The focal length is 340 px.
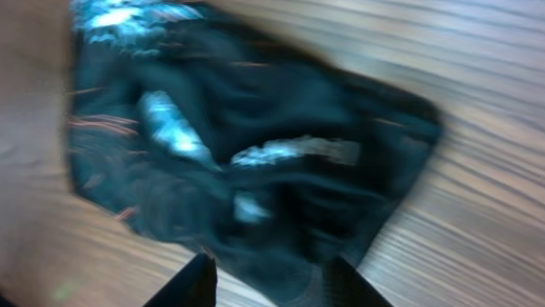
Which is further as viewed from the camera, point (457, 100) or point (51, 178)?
point (51, 178)

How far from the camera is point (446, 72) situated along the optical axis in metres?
0.18

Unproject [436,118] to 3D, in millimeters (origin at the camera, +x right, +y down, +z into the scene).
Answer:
(91, -20, 190)

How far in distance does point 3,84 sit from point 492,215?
38.3 centimetres

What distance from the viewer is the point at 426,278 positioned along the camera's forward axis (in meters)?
0.22

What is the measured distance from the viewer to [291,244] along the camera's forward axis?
210mm

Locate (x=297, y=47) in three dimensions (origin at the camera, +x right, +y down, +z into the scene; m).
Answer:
(0.015, -0.063, 0.202)

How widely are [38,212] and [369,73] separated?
0.33m

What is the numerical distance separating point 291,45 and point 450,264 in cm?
16.5

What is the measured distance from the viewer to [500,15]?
0.547 ft

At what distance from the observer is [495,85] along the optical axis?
0.18 metres

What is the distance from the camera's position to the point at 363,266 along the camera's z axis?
0.758 feet

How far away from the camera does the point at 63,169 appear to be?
0.29 metres

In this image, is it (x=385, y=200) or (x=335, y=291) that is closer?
(x=335, y=291)

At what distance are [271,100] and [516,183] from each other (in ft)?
0.46

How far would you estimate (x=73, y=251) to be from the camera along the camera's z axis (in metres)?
0.32

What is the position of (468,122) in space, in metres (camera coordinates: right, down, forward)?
(0.106, -0.017, 0.185)

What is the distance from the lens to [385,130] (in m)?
0.18

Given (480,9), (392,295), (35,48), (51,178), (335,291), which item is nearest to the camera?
(335,291)

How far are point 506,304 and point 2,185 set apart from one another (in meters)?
0.43

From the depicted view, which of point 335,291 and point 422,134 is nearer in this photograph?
point 335,291

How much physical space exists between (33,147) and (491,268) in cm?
36.5

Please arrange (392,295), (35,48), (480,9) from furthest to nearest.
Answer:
1. (35,48)
2. (392,295)
3. (480,9)
